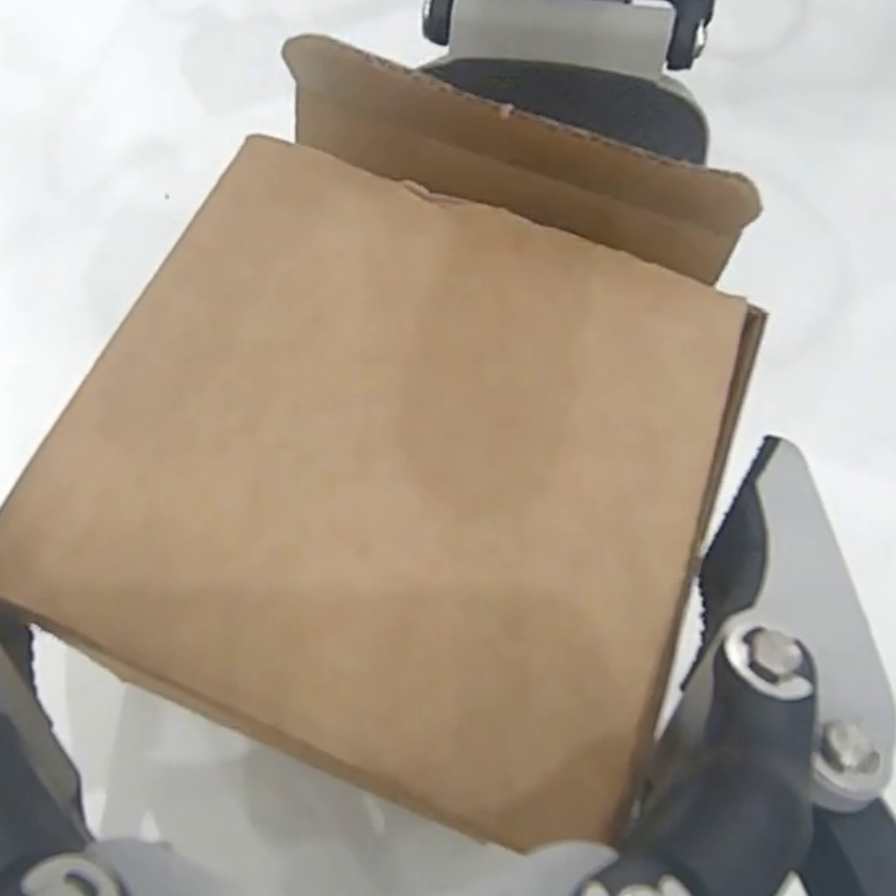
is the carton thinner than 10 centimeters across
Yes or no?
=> yes
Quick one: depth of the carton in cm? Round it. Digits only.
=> 9
